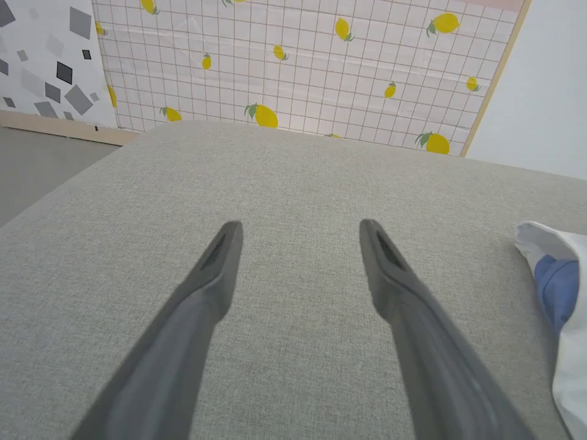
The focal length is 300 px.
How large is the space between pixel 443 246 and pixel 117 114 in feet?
3.975

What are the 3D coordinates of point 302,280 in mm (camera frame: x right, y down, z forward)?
(8, 50, 253)

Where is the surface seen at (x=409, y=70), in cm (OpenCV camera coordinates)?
(35.0, -44.9, 87.2)

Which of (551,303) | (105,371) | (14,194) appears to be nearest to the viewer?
(105,371)

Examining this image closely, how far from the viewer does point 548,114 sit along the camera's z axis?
1.007 m

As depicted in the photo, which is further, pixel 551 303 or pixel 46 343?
pixel 551 303

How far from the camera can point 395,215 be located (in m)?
0.322

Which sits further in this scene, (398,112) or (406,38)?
(398,112)

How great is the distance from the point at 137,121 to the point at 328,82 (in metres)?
0.722

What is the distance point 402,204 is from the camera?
34.1cm

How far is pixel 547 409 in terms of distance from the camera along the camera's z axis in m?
0.193

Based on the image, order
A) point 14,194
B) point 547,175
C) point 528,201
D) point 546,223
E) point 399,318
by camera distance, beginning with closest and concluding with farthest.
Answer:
point 399,318
point 546,223
point 528,201
point 547,175
point 14,194

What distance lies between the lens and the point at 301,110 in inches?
38.83

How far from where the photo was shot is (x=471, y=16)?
774mm

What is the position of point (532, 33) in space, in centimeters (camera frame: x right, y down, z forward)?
(74.2, -58.0, 87.1)

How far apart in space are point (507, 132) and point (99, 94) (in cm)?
150.1

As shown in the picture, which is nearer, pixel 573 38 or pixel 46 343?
pixel 46 343

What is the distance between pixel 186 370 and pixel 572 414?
0.257 metres

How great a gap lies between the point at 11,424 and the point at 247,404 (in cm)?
13.5

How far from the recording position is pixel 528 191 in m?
0.405

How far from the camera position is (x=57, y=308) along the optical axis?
0.218 metres

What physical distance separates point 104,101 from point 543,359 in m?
1.340

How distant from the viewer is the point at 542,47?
2.923ft
